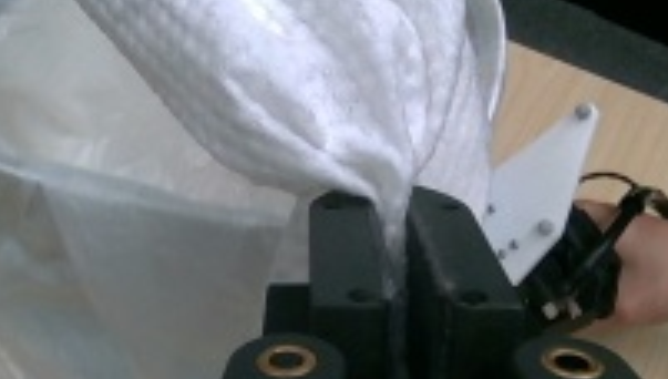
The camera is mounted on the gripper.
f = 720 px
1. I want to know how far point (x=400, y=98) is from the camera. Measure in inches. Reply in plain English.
Point (x=400, y=98) appears at a camera distance of 4.6 in.
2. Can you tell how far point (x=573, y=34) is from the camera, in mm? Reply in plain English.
The camera sees point (x=573, y=34) at a depth of 1698 mm.
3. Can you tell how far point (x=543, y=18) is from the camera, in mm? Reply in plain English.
The depth of point (x=543, y=18) is 1723 mm.
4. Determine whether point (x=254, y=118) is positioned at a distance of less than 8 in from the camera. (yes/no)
yes
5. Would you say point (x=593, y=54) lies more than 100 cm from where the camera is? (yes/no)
yes
